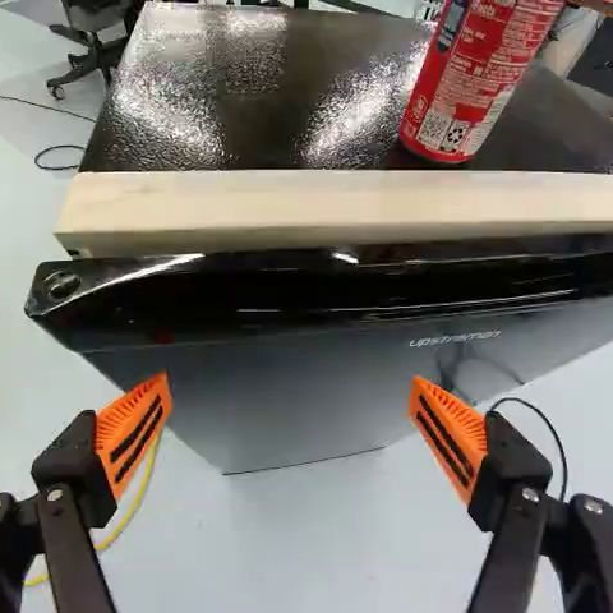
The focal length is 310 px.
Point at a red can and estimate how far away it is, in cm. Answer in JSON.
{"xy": [485, 41], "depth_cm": 15.3}
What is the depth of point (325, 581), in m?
0.705
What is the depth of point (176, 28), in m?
0.313
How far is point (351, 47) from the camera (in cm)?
32.0
